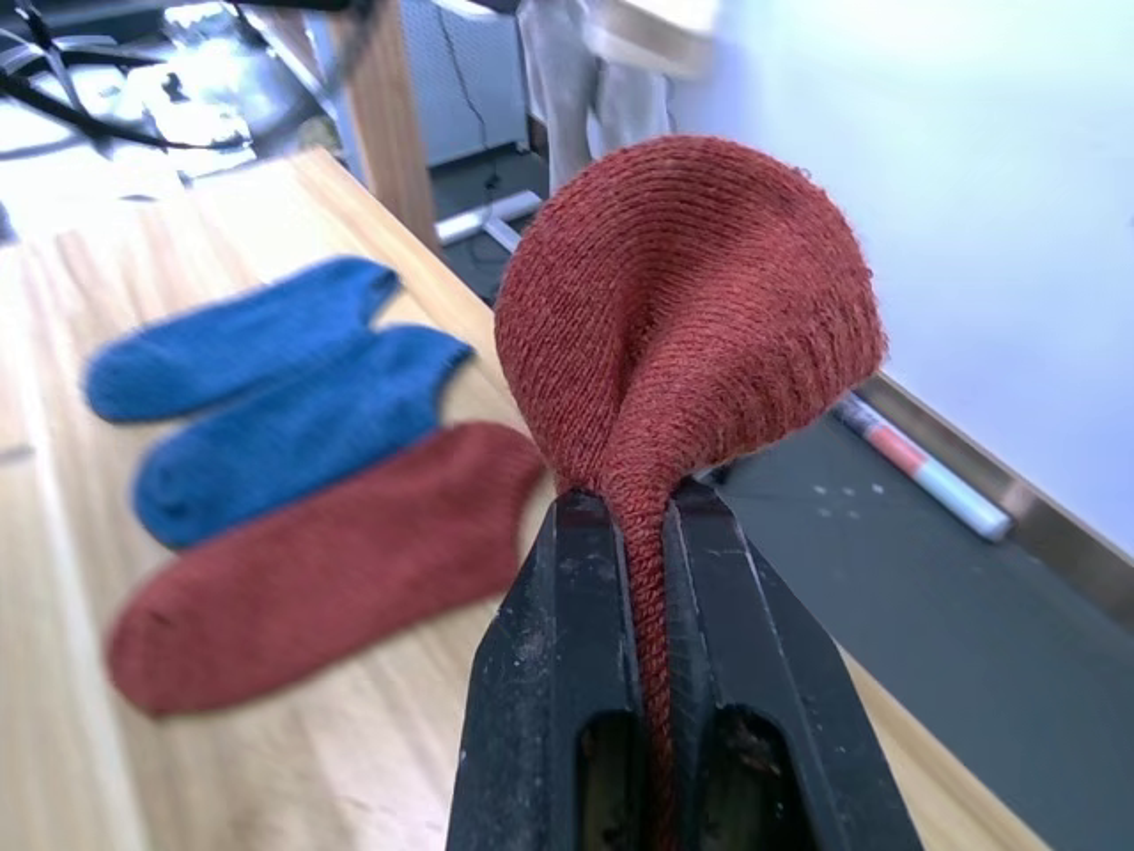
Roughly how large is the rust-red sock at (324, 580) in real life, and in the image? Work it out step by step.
True size ~ 19.6 cm
Endpoints: (113, 680), (538, 480)
Apparent size = sqrt((538 - 113)**2 + (680 - 480)**2) = 470 px
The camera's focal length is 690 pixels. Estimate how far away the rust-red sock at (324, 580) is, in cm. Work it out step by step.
Depth = focal length * true size / apparent size = 690 * 19.6 / 470 = 28.8 cm
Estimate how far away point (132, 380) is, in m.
0.368
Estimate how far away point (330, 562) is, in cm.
29.6
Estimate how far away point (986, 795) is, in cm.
23.6
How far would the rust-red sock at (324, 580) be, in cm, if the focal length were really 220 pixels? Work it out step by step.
Depth = focal length * true size / apparent size = 220 * 19.6 / 470 = 9.2 cm
